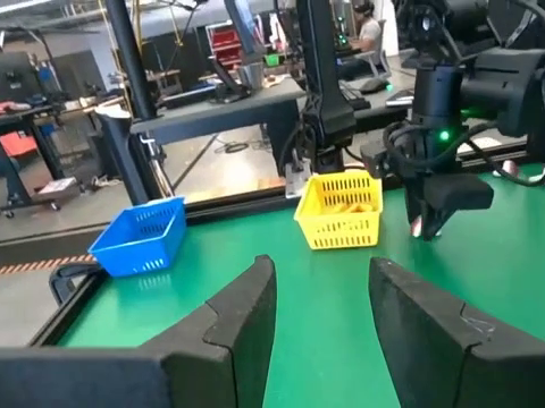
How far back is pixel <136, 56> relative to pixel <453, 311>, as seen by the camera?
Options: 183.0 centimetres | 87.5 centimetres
87.5 centimetres
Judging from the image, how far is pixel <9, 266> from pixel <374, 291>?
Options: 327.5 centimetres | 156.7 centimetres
327.5 centimetres
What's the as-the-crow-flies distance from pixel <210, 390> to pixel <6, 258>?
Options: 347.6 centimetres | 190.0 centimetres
347.6 centimetres
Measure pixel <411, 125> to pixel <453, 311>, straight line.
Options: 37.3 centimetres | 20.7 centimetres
37.3 centimetres
